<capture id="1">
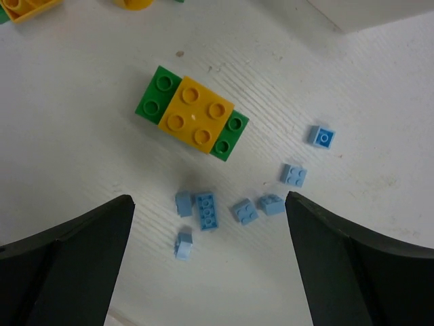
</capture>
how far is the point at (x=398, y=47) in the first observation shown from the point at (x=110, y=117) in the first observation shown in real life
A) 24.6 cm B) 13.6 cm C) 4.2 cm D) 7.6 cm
A) 24.6 cm
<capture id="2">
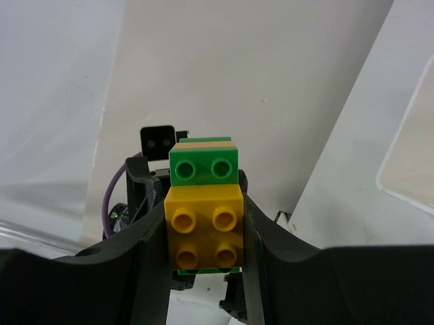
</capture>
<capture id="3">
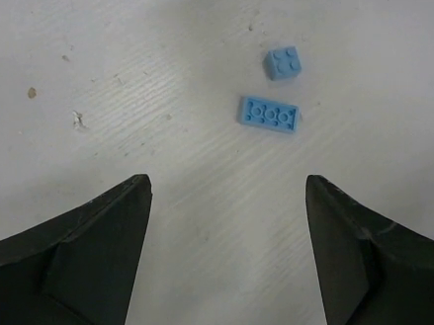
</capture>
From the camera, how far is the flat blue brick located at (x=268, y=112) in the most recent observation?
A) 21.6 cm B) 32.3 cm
A) 21.6 cm
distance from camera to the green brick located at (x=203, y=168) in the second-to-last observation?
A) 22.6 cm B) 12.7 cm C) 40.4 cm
B) 12.7 cm
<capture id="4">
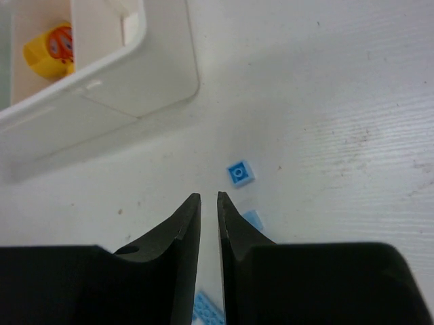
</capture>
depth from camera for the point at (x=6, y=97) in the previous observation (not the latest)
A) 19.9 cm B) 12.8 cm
A) 19.9 cm
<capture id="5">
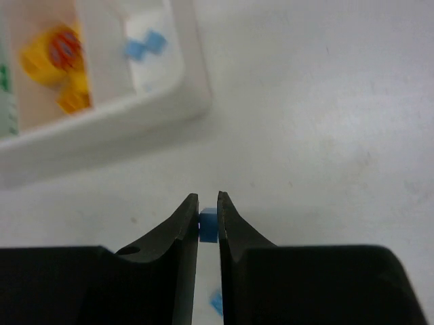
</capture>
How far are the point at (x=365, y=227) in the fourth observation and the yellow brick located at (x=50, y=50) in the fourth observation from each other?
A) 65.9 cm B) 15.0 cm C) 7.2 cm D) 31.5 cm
D) 31.5 cm
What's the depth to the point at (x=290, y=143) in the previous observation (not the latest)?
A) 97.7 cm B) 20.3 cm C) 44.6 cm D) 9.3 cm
B) 20.3 cm
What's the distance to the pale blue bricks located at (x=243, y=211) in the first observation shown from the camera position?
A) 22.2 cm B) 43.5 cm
A) 22.2 cm
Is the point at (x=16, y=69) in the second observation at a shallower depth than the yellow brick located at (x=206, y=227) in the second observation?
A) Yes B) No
B) No
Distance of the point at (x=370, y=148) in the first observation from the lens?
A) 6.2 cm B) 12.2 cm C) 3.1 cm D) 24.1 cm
D) 24.1 cm
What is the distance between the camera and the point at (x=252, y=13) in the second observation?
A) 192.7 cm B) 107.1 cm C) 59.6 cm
C) 59.6 cm
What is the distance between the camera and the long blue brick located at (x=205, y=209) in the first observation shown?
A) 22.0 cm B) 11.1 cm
A) 22.0 cm
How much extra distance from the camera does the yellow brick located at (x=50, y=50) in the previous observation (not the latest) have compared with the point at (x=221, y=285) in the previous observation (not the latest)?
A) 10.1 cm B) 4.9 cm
B) 4.9 cm
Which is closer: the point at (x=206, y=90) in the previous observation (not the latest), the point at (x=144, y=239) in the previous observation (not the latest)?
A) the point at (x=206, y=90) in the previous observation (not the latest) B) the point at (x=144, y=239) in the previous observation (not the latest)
B) the point at (x=144, y=239) in the previous observation (not the latest)
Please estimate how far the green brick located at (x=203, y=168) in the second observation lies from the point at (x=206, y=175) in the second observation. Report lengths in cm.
0.4 cm
